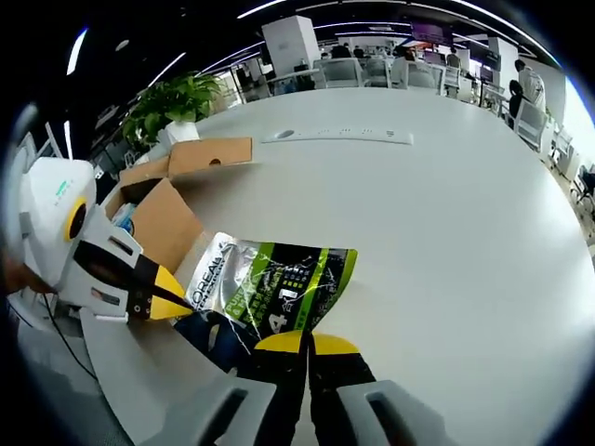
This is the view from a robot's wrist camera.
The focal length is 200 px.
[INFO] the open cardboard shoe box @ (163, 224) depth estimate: 17.6 cm
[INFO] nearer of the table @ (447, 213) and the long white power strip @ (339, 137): the table
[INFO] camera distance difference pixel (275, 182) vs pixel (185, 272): 6.6 cm
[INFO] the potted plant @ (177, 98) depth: 39.9 cm
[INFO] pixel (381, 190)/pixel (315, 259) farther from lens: pixel (381, 190)
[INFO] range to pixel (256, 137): 40.4 cm
